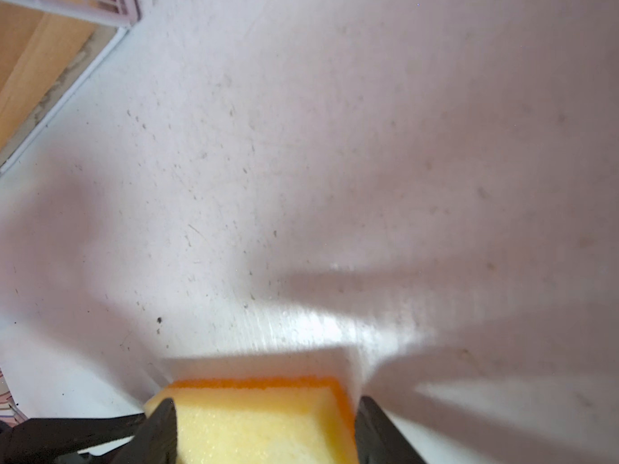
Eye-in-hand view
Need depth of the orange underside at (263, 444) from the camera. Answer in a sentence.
The camera is separated from the orange underside at (263, 444) by 10.4 centimetres.
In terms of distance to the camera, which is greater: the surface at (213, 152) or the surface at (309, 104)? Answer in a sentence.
Of the pair the surface at (213, 152) and the surface at (309, 104), the one farther out is the surface at (213, 152).
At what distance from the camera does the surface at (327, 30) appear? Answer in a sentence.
From the look of it, the surface at (327, 30) is 8.1 centimetres from the camera.
